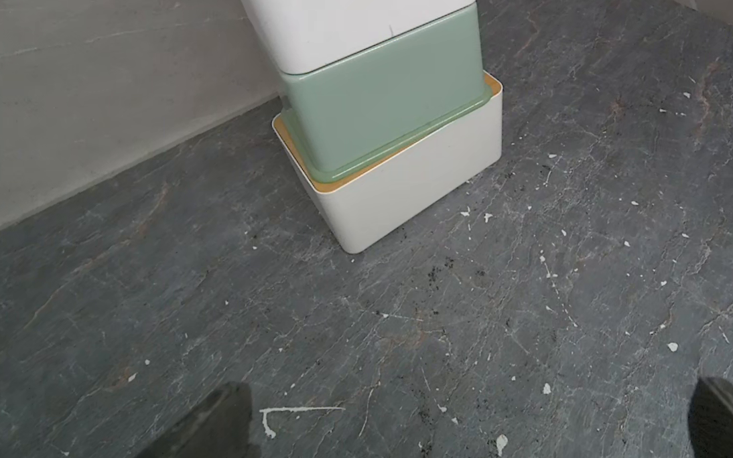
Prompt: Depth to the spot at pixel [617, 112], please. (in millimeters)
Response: ~494 mm

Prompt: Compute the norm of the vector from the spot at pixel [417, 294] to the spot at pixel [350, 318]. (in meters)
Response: ~0.063 m

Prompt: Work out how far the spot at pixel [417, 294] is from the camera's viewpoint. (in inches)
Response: ~17.2 in

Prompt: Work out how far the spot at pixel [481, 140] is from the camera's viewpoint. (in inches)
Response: ~18.1 in

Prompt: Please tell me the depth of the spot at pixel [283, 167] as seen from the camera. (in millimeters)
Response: ~578 mm

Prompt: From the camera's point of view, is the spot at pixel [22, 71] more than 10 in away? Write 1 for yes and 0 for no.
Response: 1

